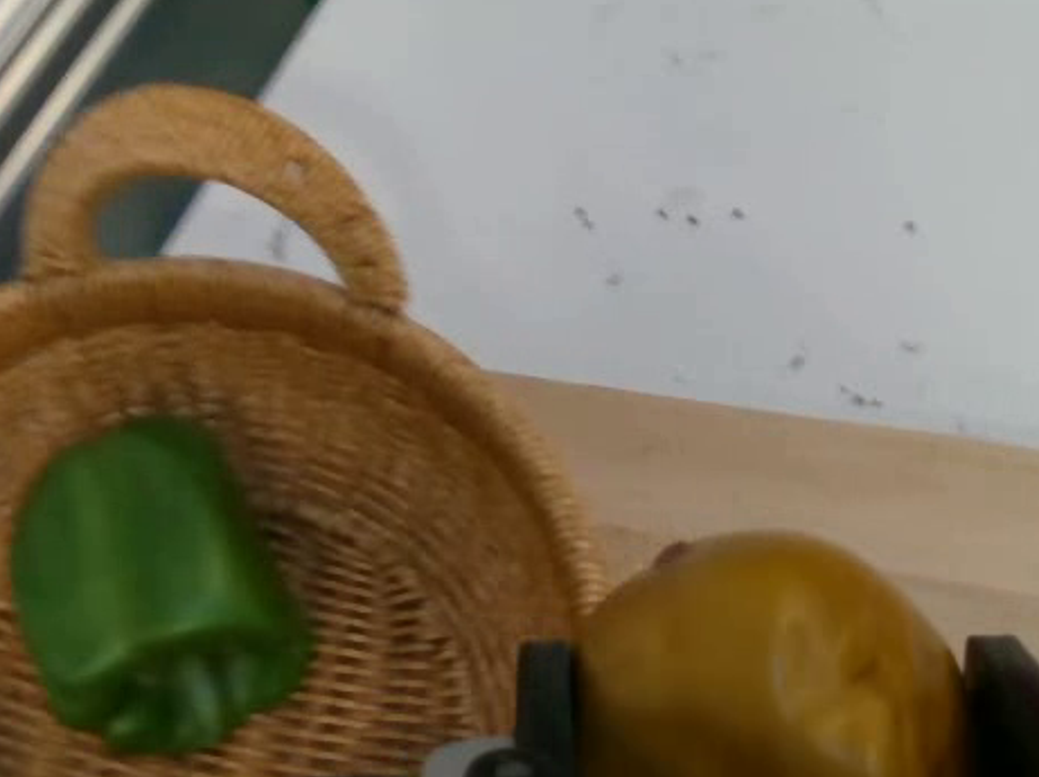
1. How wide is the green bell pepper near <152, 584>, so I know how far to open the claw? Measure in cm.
roughly 6.4 centimeters
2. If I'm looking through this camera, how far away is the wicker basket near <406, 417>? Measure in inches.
roughly 15.2 inches
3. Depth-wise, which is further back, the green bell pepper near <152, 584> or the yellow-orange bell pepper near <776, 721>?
the green bell pepper
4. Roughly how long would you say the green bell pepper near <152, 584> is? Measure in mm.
roughly 91 millimeters
